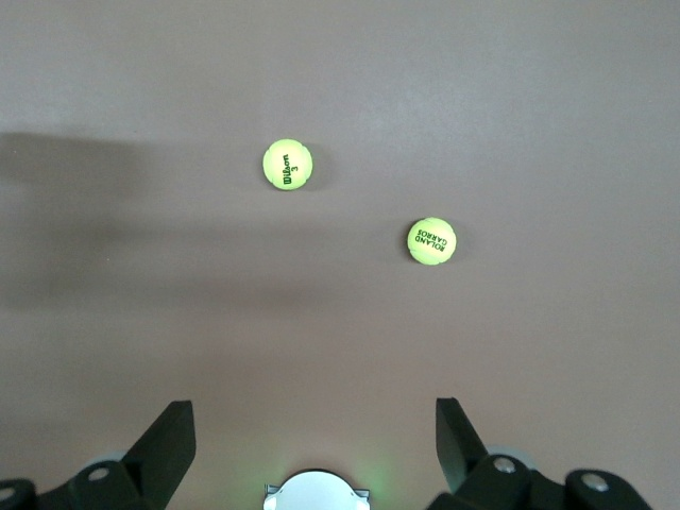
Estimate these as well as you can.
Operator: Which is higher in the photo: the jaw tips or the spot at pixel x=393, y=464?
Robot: the jaw tips
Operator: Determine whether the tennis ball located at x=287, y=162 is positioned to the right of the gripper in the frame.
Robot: nope
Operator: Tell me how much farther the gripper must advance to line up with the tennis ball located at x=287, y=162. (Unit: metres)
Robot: 0.403
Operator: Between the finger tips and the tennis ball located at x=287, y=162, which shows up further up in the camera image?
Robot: the tennis ball located at x=287, y=162
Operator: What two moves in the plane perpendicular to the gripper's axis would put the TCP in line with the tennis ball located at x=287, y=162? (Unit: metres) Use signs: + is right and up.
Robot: [-0.059, 0.140]
